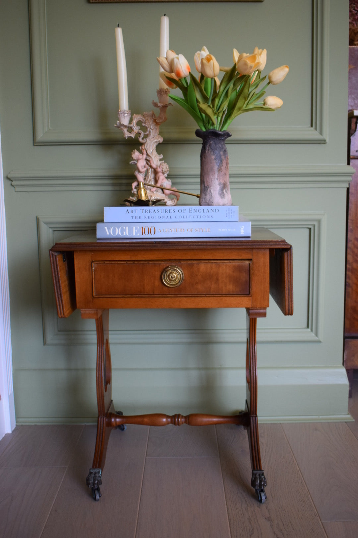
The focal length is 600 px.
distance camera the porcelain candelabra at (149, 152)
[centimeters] 134.3 cm.
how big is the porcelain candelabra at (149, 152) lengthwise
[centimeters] 24.8 cm.
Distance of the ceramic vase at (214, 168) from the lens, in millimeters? 1228 mm.
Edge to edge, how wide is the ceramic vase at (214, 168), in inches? 2.2 in.
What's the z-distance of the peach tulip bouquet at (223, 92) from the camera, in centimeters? 120.6 cm.
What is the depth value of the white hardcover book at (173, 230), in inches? 46.1 in.
